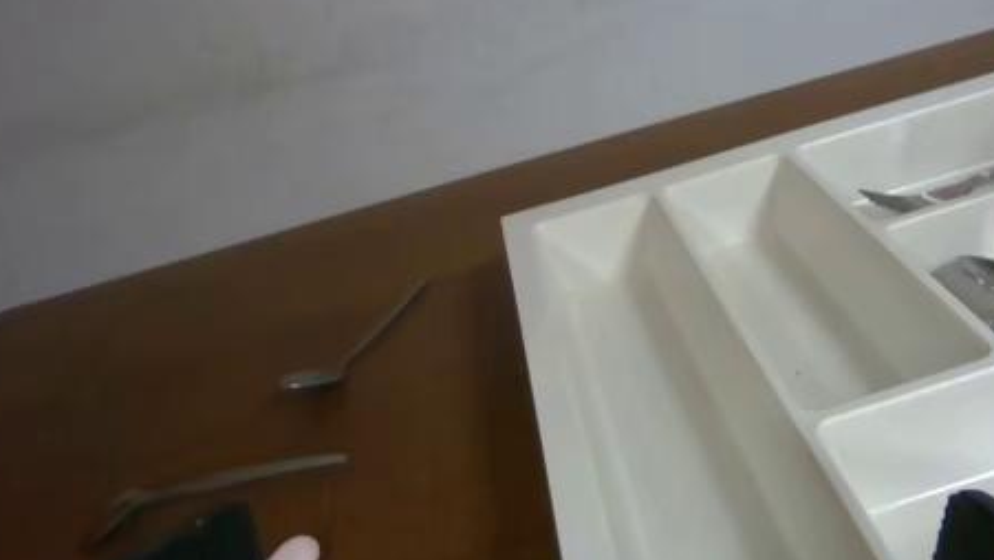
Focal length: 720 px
Query: The metal spoon @ <316, 378> is where the tray @ <781, 395> has to end up. Which way does it move, left or right? Format: JSON
Result: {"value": "left"}
Query: Does sliding the metal spoon @ <316, 378> across to the tray @ <781, 395> bring it closer to the camera or take it farther from the camera? Format: JSON
Result: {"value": "closer"}
